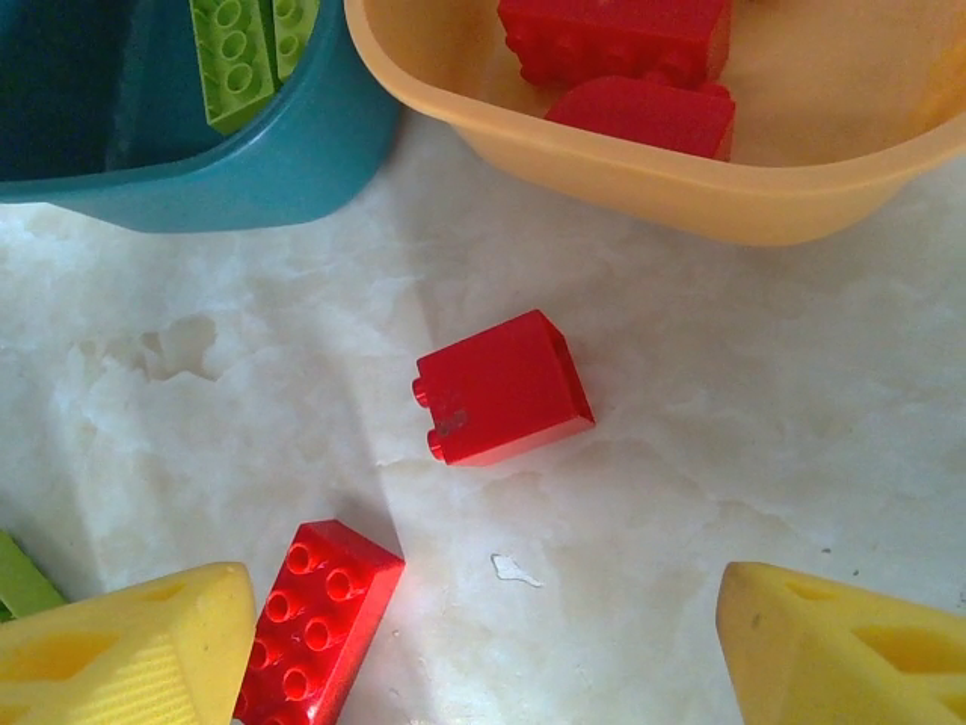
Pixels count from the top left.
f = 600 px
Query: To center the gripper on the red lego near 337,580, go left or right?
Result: left
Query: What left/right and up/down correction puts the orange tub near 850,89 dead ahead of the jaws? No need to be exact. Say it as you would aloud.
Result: eleven centimetres right, seven centimetres up
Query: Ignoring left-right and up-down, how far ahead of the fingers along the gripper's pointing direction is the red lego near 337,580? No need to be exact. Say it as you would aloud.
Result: six centimetres
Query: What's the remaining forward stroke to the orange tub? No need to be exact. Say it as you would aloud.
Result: twelve centimetres
